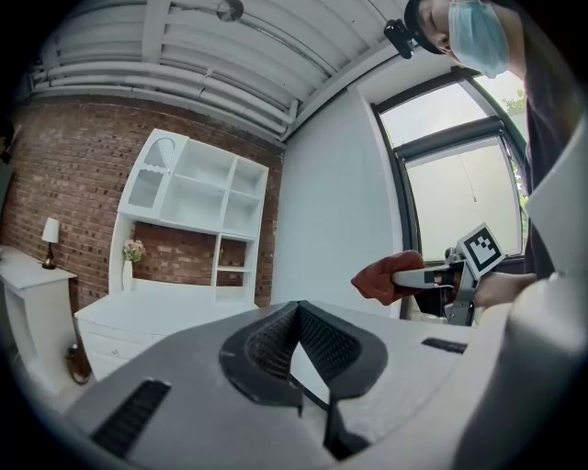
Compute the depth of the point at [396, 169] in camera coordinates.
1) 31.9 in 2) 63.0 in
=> 1
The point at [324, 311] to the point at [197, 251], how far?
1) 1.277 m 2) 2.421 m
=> 1
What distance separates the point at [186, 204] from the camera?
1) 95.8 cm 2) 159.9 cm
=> 1
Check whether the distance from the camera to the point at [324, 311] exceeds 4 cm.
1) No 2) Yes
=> 2
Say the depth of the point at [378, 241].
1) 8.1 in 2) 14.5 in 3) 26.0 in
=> 3
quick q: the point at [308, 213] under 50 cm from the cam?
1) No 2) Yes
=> 1
